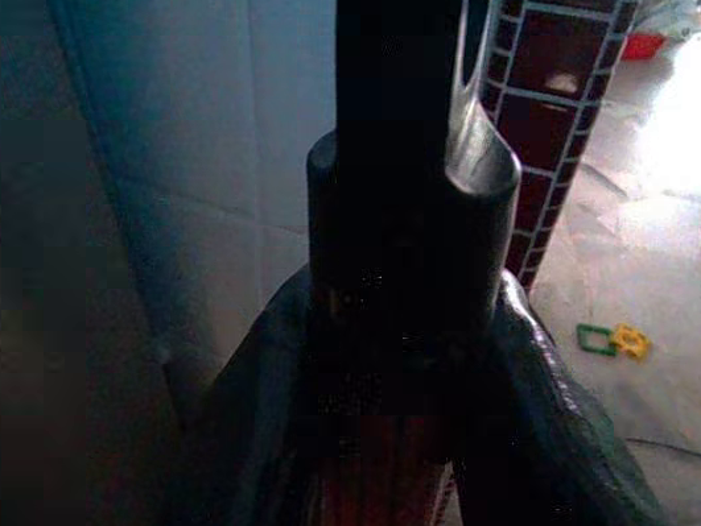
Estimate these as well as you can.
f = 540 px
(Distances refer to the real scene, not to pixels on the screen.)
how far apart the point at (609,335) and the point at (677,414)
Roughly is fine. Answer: Around 0.18 metres.
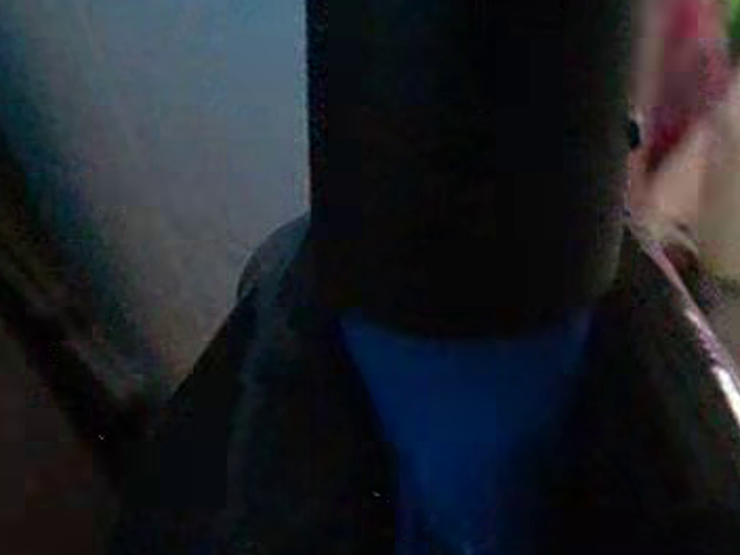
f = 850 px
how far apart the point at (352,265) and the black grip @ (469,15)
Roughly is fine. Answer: Around 0.02 metres.
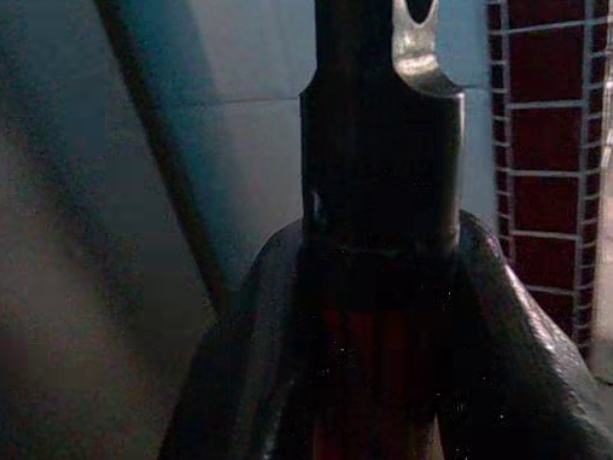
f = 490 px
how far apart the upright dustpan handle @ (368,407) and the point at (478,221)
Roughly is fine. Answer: Around 0.03 metres.
